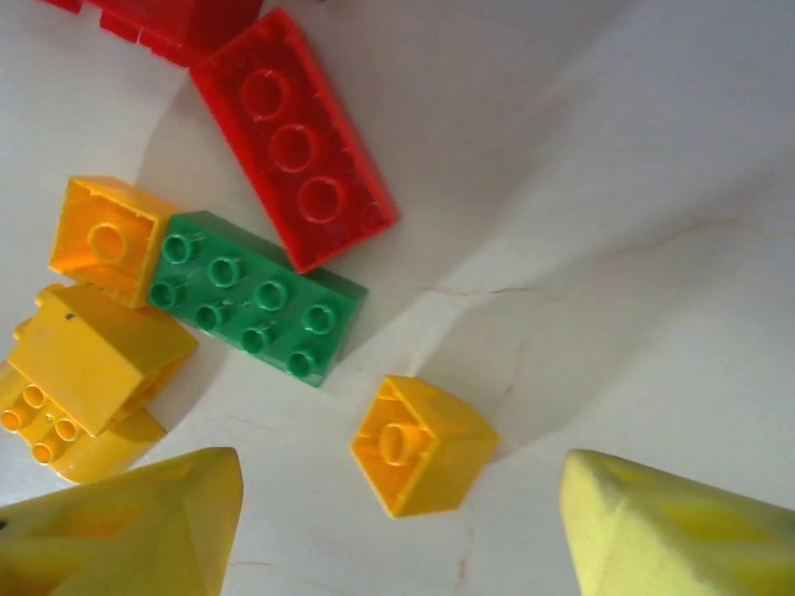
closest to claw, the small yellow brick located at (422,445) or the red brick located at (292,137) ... the small yellow brick
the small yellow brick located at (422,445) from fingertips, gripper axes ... right: 7 millimeters, down: 35 millimeters, forward: 44 millimeters
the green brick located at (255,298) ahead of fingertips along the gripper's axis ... 63 millimeters
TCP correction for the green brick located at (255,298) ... left: 45 millimeters, up: 5 millimeters
